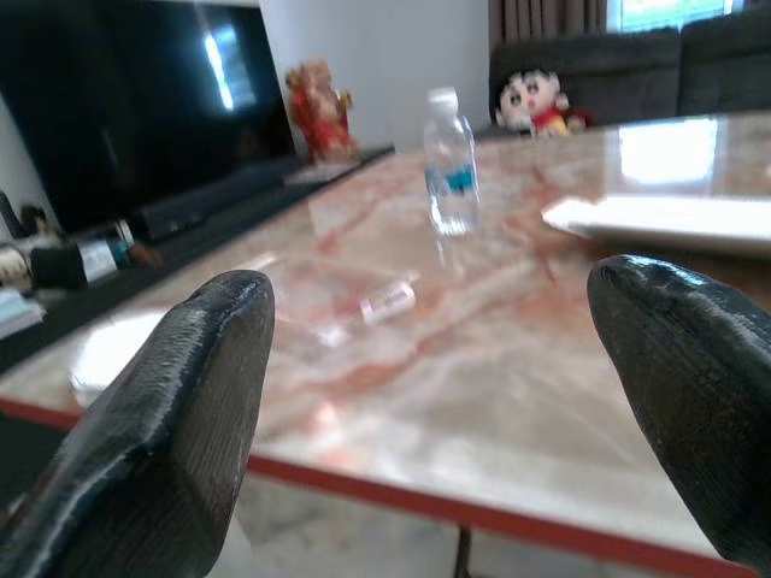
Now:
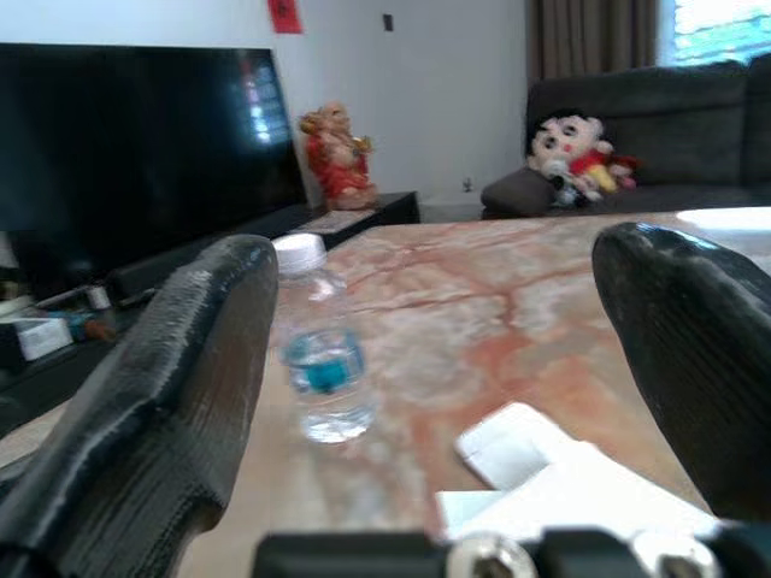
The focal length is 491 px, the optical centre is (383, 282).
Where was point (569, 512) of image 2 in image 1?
[624, 211]
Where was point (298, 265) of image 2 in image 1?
[446, 113]
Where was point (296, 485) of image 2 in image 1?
[446, 251]
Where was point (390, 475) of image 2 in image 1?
[503, 240]
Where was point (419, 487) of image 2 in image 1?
[524, 241]
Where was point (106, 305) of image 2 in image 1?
[133, 241]
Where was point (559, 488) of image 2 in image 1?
[616, 207]
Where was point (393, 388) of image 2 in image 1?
[479, 215]
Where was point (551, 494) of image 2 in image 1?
[613, 209]
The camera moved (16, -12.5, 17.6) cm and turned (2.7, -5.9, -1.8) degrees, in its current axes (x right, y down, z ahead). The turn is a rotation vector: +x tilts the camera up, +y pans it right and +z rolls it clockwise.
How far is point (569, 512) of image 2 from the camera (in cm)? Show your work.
Match in image 1: (624, 211)
Lens distortion: small
Corrected for the turn = (624, 211) rotated by (-2.7, 5.9, 1.8) degrees = (691, 240)
Disparity in y = 240 - 512 = -272 px
Pixels from centre = 240 - 282 = -42 px
Depth = (focal length * move down - pixels from centre * move ahead) / disparity = (491 * (-12.5) - (-42) * 17.6) / (-272) = (-6137.5 - (-739.2)) / (-272) = -5398.3 / (-272) = 19.8 cm
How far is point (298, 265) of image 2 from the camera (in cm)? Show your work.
Match in image 1: (446, 113)
Lens distortion: small
Corrected for the turn = (446, 113) rotated by (-2.7, 5.9, 1.8) degrees = (502, 138)
Disparity in x = 502 - 298 = 204 px
Pixels from centre = 502 - 383 = 119 px
Depth = (focal length * move right - pixels from centre * move ahead) / disparity = (491 * 16 - 119 * 17.6) / 204 = (7856 - 2094.4) / 204 = 5761.6 / 204 = 28.2 cm
